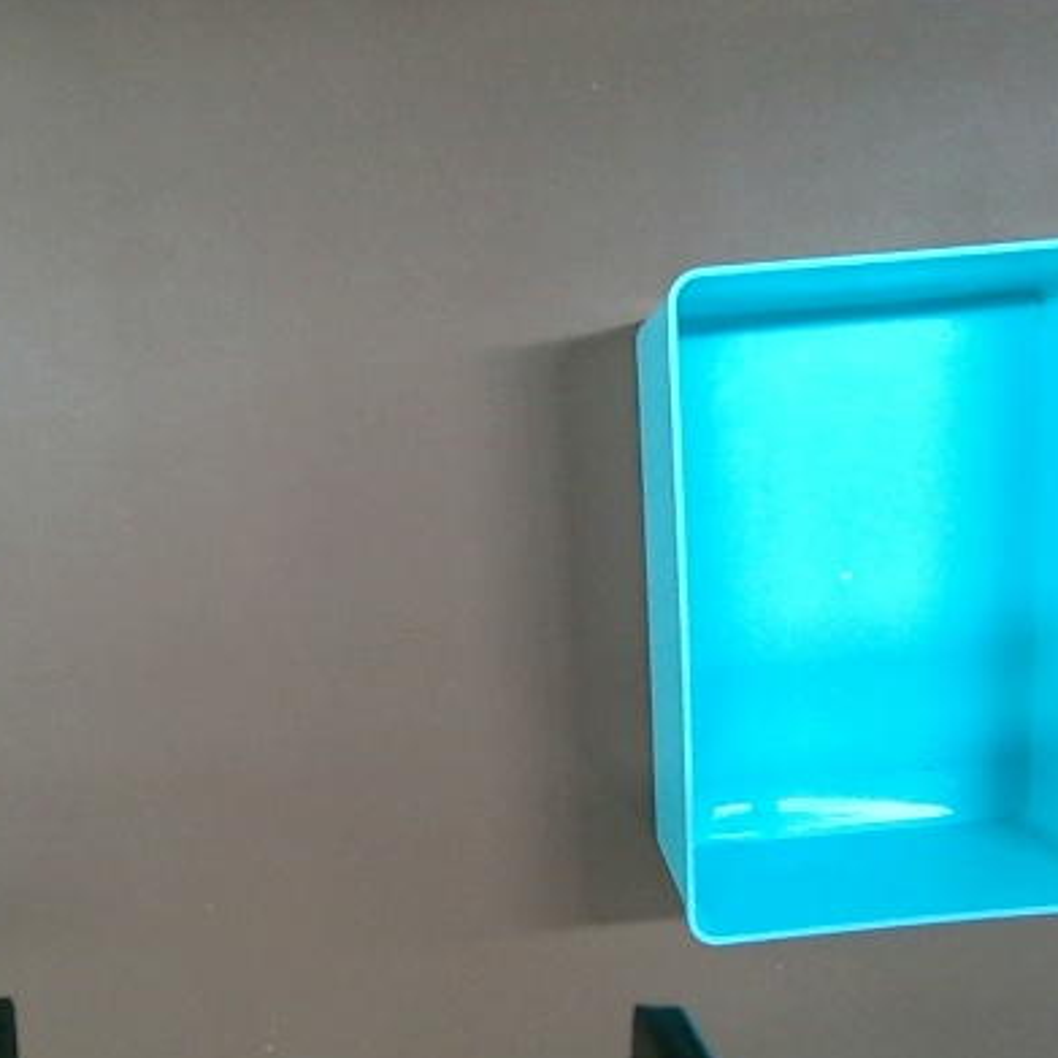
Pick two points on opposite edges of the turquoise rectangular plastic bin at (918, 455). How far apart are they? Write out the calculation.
True size ≈ 32.5 cm
Opposite edges: (919, 251), (946, 919)
Apparent size = √((946 - 919)² + (919 - 251)²) = 669 px
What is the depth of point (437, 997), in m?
0.63
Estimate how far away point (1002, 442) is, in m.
0.58
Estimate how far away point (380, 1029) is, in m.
0.64
